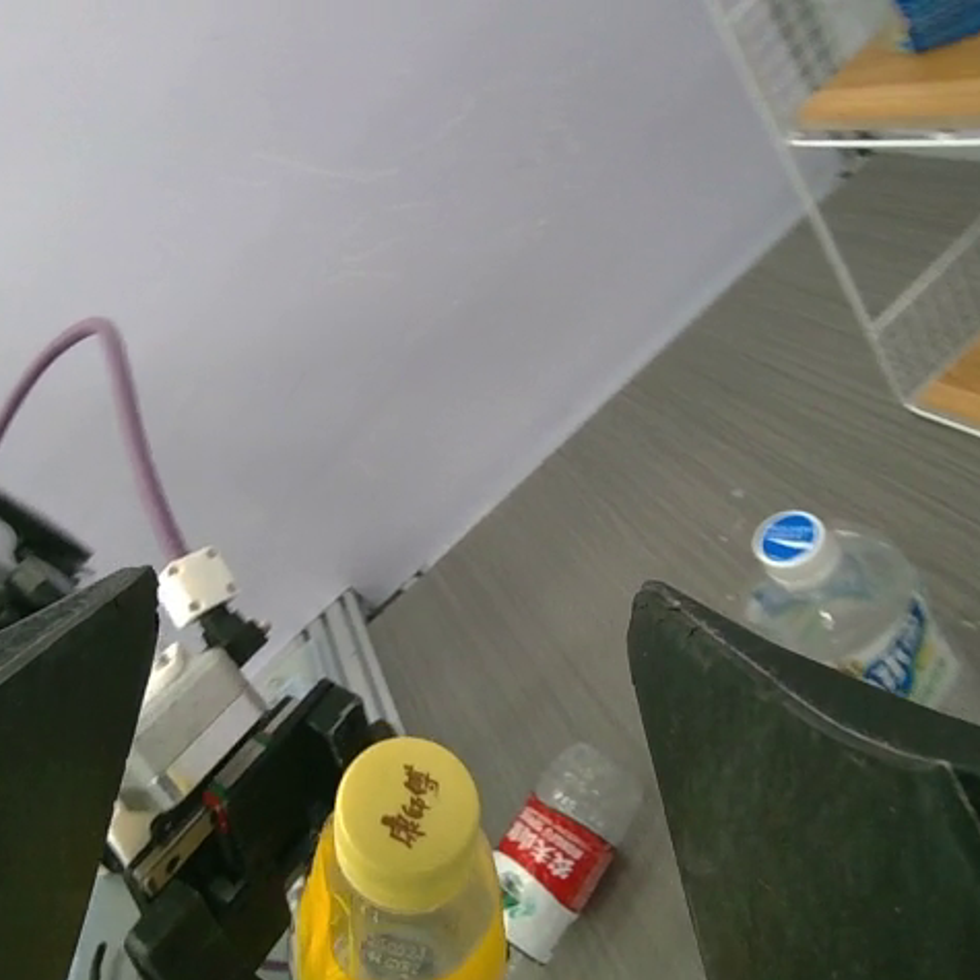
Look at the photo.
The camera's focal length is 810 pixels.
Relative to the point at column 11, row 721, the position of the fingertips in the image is higher.
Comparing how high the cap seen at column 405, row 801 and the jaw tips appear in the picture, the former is lower.
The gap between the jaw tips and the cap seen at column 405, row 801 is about 4.5 centimeters.
